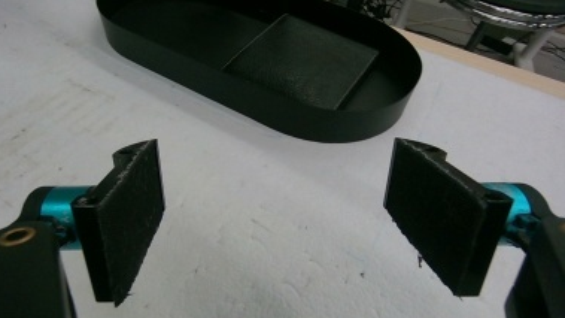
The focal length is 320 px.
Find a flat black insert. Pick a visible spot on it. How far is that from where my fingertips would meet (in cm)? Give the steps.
Where the fingertips would meet: at (273, 202), depth ≈ 11.2 cm
Flat black insert: at (301, 61), depth ≈ 27.3 cm
Ahead = object depth - fingertip depth = 27.3 - 11.2 = 16.1 cm
Right of the fingertips ≈ 3.7 cm
Down from the fingertips ≈ -10.7 cm
Total distance = sqrt(ahead^2 + right^2 + down^2) = sqrt(16.1^2 + 3.7^2 + (-10.7)^2) = 19.7 cm
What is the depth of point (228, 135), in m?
0.231
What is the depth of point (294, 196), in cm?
20.1
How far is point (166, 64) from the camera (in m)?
0.256
